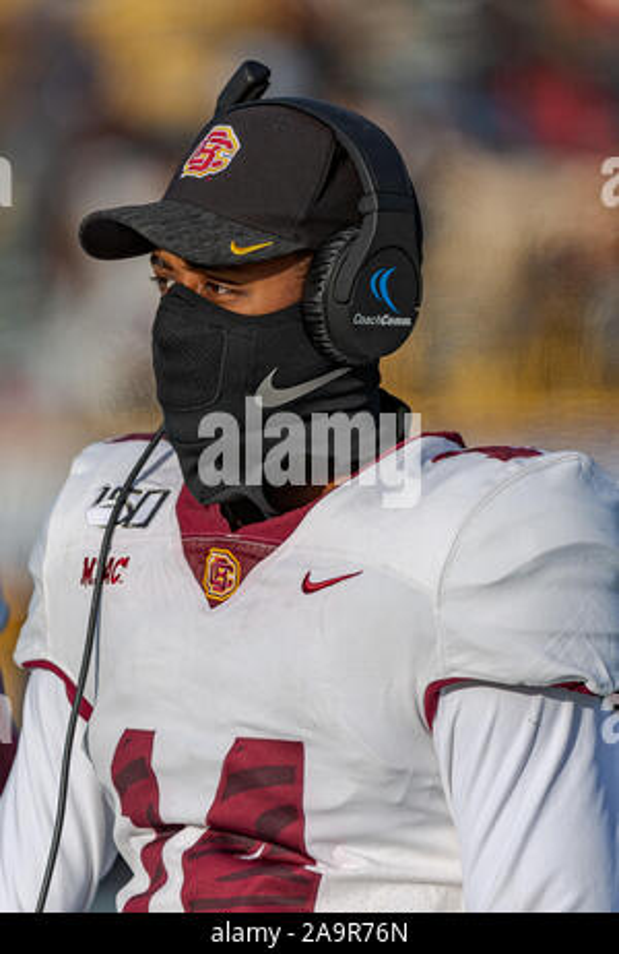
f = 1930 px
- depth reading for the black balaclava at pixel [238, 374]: 1.5m
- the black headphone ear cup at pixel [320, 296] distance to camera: 1.5m
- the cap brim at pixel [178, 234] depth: 1.5m
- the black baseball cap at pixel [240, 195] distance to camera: 1.5m
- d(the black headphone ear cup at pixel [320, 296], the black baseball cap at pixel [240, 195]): 0.1m
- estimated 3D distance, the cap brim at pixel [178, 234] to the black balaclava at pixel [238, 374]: 0.1m
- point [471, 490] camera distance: 1.4m
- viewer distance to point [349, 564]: 1.4m
